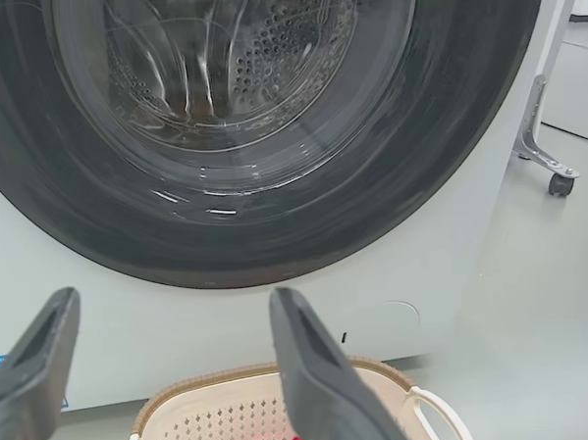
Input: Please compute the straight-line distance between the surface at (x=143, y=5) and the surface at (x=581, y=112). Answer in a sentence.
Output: The real-world distance between the surface at (x=143, y=5) and the surface at (x=581, y=112) is approximately 1785 millimetres.
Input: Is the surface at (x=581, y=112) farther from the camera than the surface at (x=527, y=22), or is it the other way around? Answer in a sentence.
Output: Looking at the surface at (x=581, y=112) and the surface at (x=527, y=22), the one further back is the surface at (x=581, y=112).
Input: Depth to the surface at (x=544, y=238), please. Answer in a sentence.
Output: Measured from the camera, the surface at (x=544, y=238) is 1122 millimetres away.
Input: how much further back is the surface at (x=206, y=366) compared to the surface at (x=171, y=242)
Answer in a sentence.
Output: The distance from the camera to the surface at (x=206, y=366) exceeds that to the surface at (x=171, y=242) by 130 millimetres.
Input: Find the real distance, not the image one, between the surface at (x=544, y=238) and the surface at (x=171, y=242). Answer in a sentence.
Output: distance from the surface at (x=544, y=238) to the surface at (x=171, y=242) is roughly 899 millimetres
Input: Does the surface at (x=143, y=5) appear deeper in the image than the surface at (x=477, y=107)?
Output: no
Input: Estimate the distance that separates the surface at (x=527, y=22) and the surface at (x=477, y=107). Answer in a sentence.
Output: The vector from the surface at (x=527, y=22) to the surface at (x=477, y=107) has a length of 75 millimetres.
